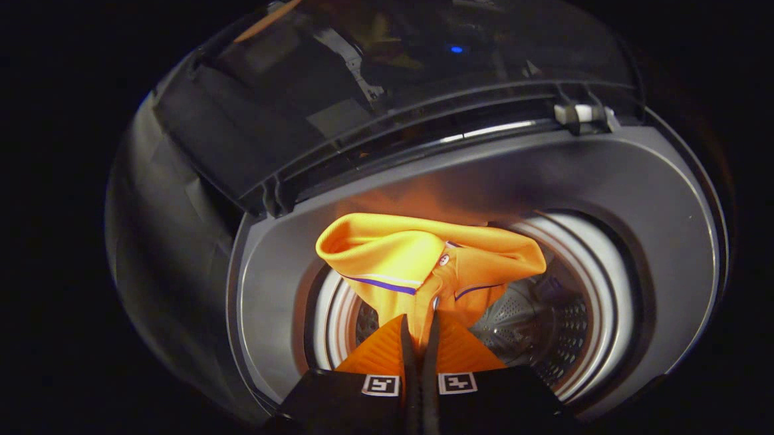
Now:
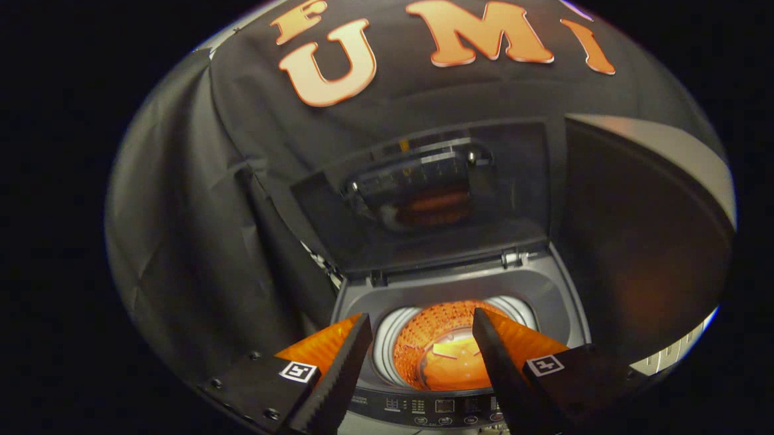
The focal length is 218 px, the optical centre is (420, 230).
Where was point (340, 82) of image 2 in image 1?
out of view
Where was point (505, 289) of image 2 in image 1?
[565, 188]
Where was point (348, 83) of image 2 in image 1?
out of view
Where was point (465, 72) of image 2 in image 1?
out of view
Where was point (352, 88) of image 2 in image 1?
out of view
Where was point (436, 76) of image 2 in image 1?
out of view
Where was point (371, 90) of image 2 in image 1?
out of view
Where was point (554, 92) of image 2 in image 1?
out of view
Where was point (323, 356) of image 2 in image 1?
on the gripper
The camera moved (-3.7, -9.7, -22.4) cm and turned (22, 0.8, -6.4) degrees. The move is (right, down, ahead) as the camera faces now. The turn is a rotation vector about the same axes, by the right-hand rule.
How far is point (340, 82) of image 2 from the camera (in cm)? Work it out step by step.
Match in image 1: out of view, so can't triangulate
Estimated depth ≈ 46.7 cm
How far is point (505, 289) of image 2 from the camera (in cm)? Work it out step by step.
Match in image 1: (565, 188)
Lens distortion: too large to triangulate
Estimated depth ≈ 39.4 cm
